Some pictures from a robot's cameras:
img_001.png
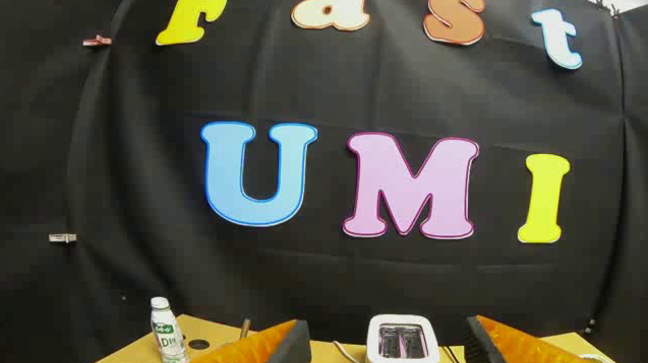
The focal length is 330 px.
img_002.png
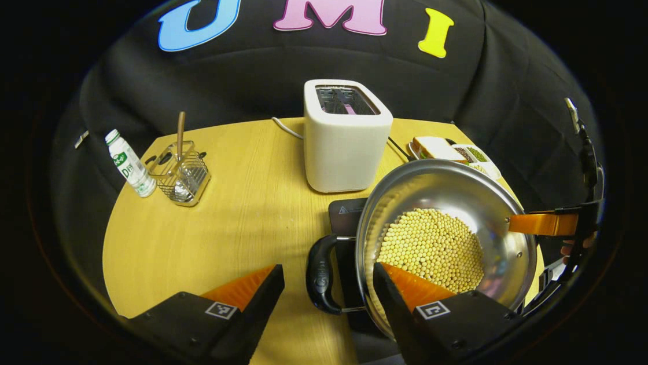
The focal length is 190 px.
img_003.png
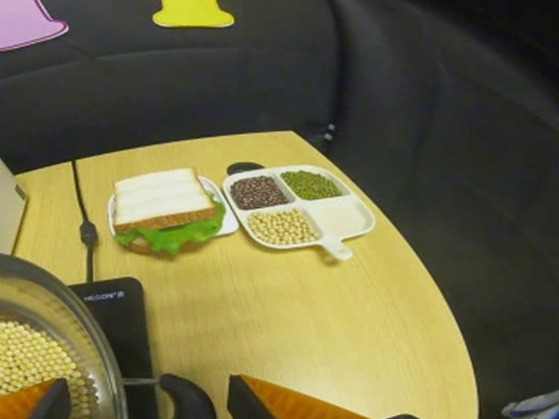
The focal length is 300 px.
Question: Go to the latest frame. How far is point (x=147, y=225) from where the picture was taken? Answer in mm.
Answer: 264mm

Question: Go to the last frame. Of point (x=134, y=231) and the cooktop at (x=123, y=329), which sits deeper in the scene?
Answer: Point (x=134, y=231)

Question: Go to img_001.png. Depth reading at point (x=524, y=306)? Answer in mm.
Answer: 826mm

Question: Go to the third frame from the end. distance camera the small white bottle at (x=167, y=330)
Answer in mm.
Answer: 554mm

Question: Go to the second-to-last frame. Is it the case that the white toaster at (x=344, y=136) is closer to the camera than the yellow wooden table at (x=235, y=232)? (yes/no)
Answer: Yes

